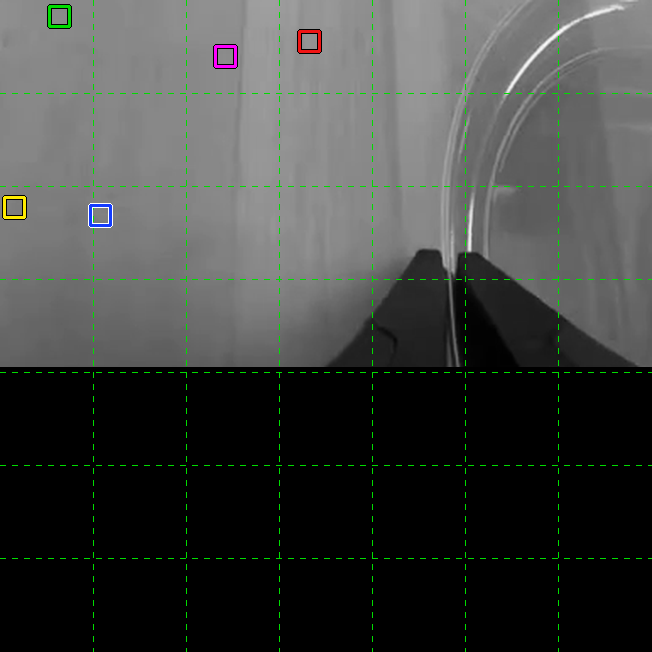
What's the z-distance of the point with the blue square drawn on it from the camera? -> Approx. 89 mm
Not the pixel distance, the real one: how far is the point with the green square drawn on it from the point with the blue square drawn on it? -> Approx. 34 mm
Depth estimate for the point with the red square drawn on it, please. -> Approx. 110 mm
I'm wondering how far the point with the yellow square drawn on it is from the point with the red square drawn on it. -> Approx. 58 mm
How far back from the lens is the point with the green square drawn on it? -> Approx. 95 mm
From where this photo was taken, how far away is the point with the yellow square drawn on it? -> Approx. 86 mm
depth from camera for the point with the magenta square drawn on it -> Approx. 103 mm
